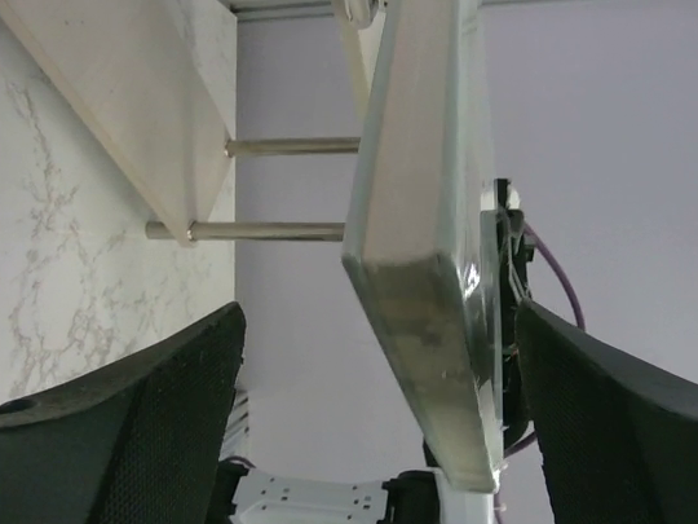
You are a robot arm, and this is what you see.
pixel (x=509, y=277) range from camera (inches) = 9.7
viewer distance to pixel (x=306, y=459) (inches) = 38.9
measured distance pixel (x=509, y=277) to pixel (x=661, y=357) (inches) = 29.5
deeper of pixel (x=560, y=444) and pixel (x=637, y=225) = pixel (x=637, y=225)
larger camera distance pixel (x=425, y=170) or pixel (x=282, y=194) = pixel (x=282, y=194)
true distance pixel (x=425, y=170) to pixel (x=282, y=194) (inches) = 35.0
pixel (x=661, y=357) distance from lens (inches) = 32.5
